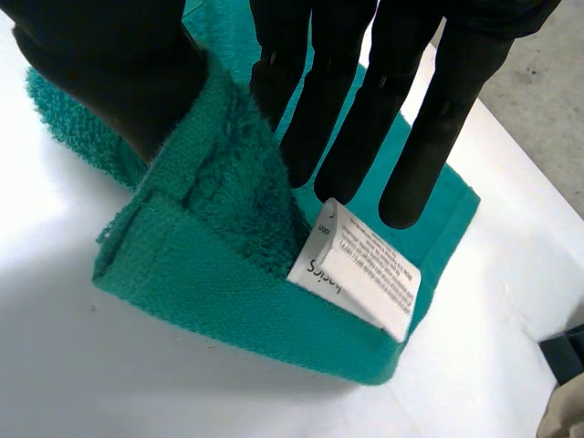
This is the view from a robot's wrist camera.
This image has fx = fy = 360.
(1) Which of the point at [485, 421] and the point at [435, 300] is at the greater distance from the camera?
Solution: the point at [435, 300]
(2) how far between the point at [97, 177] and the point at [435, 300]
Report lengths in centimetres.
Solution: 22.3 centimeters
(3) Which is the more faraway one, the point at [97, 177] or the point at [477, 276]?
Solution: the point at [477, 276]
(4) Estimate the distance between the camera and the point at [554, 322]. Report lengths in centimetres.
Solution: 31.0 centimeters
